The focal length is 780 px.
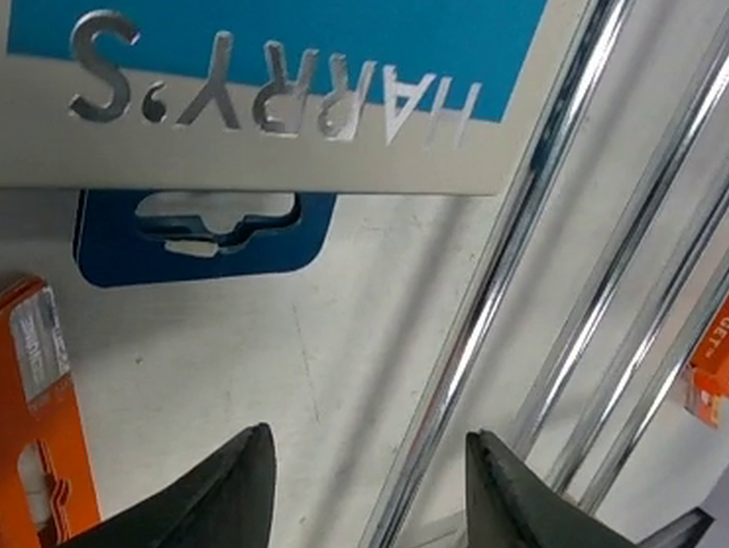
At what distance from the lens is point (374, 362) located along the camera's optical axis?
0.229m

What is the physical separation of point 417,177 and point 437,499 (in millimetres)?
197

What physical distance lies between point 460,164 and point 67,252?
0.075 m

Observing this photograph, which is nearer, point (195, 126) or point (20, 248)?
point (195, 126)

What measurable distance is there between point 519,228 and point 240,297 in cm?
7.1

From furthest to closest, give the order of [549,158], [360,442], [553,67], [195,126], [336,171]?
[360,442]
[549,158]
[553,67]
[336,171]
[195,126]

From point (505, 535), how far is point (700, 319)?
0.880 ft

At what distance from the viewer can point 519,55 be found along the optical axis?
14.7 cm

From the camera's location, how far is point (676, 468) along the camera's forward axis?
59.0 centimetres

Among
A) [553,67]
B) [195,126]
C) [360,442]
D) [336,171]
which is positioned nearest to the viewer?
[195,126]

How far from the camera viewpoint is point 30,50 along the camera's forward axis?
0.092 meters

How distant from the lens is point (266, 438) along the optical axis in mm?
140

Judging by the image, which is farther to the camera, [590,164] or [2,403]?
[590,164]

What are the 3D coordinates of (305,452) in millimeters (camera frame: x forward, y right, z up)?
(229, -18, -53)

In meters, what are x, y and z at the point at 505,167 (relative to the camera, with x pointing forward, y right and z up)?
(0.162, 0.029, 0.022)

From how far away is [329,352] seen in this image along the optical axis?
21.1 centimetres

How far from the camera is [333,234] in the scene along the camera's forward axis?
190 mm

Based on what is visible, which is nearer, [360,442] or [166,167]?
[166,167]

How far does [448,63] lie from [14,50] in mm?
71

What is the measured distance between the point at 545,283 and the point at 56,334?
0.177 meters

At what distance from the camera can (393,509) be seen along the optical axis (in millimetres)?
220

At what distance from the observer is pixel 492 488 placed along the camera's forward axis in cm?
10.7

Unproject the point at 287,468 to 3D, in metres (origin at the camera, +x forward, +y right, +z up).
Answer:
(0.227, -0.023, -0.058)
